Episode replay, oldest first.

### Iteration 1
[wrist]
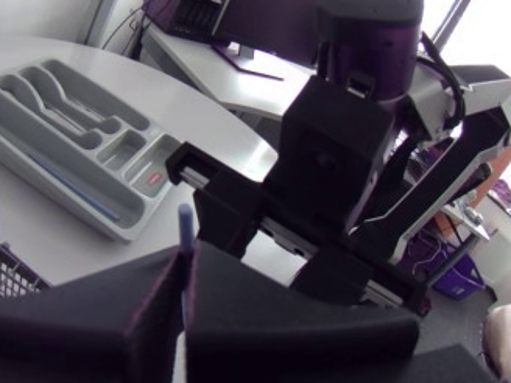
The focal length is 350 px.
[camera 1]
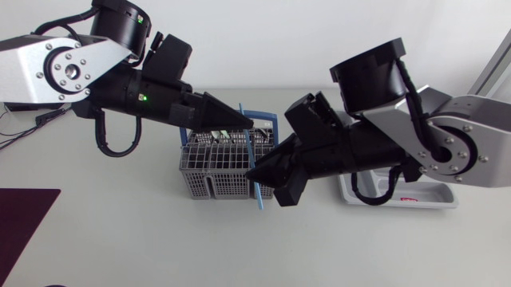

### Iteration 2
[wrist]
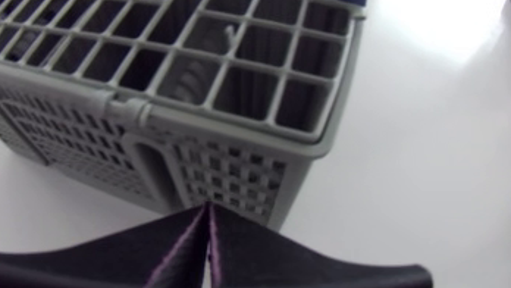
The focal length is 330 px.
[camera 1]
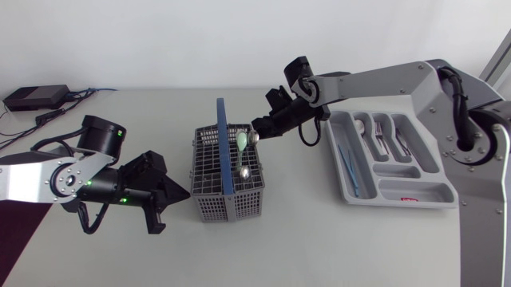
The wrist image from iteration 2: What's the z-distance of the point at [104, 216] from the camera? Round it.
I'd estimate 0.2 meters.

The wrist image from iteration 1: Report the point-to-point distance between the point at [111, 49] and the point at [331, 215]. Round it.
~1.5 meters

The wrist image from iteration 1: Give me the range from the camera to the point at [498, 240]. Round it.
Somewhere near 2.8 meters.

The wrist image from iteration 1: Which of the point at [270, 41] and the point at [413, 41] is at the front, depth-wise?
The point at [413, 41] is closer.

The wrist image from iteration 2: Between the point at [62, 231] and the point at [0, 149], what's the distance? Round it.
My estimate is 0.1 meters.

